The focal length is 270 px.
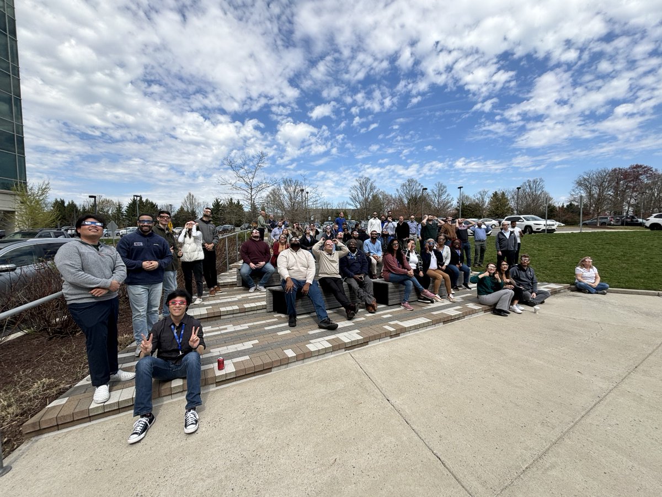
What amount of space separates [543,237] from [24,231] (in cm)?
2886

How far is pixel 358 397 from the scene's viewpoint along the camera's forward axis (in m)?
2.74

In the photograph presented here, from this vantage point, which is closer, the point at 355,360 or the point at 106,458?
the point at 106,458

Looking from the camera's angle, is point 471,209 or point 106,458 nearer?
point 106,458

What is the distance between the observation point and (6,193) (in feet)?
76.0

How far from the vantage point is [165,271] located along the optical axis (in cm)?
446

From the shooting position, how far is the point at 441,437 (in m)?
2.21

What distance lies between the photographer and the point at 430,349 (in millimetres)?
3807

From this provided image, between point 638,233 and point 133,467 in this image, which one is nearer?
point 133,467

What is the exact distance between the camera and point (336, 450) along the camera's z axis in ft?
6.88

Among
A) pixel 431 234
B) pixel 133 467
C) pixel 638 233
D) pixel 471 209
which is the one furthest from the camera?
pixel 471 209

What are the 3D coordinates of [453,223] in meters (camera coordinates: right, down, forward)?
(3.97, -0.81, 8.73)

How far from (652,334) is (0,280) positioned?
10.7m

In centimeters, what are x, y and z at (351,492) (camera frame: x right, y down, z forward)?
(13, 159, 176)

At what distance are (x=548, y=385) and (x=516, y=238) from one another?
604cm

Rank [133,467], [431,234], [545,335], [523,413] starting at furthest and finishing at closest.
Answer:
[431,234]
[545,335]
[523,413]
[133,467]

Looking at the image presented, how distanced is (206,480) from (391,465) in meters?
1.30

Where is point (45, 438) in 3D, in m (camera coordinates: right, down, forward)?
(-2.41, 1.60, 2.28)

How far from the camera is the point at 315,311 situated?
5207 millimetres

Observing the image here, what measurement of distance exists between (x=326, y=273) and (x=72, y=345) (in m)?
4.03

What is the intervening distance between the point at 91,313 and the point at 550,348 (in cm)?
557

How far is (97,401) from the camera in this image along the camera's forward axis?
2527 millimetres

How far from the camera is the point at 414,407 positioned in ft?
8.45
